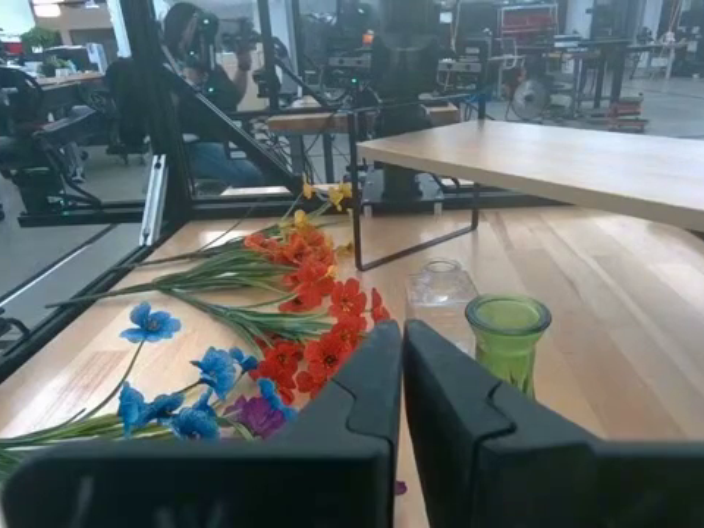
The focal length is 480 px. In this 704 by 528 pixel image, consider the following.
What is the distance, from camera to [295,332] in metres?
0.398

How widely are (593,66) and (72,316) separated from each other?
12.540 ft

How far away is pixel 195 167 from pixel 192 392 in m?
0.515

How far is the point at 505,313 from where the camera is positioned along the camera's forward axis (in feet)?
0.700

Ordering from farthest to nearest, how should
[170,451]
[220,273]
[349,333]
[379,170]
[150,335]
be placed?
1. [379,170]
2. [220,273]
3. [349,333]
4. [150,335]
5. [170,451]

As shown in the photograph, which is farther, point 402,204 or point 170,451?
point 402,204

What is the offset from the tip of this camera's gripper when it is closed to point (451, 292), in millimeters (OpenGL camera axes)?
(58, -2, -232)

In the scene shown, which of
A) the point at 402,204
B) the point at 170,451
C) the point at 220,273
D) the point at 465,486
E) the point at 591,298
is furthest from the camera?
the point at 402,204

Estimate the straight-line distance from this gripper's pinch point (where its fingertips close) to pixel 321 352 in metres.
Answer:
0.253

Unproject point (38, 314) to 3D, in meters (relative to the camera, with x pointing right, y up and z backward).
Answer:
(-0.331, -0.054, -0.508)

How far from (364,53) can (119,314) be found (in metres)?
0.398

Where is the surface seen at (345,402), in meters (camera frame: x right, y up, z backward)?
(-0.001, -0.019, -0.067)

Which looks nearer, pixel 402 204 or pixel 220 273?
pixel 220 273

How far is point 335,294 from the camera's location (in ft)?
1.169

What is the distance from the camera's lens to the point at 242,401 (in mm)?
341

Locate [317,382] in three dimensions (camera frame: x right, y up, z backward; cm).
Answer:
(-2.5, -8.7, -35.4)

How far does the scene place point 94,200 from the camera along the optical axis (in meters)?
0.832

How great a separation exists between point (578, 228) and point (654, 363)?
0.954ft

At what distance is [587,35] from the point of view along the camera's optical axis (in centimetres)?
333.1

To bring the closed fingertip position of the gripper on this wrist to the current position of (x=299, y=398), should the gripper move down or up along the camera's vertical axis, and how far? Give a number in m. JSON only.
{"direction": "down", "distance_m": 0.083}

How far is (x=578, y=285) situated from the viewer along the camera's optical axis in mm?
481

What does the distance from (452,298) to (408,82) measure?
0.323 m

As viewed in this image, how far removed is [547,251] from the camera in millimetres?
559

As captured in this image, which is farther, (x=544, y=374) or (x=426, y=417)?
(x=544, y=374)

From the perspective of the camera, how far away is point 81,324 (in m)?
0.482

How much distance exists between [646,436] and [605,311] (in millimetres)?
159

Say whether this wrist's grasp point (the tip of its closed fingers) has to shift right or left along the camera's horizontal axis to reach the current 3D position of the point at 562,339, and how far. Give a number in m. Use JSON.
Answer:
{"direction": "right", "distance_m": 0.166}
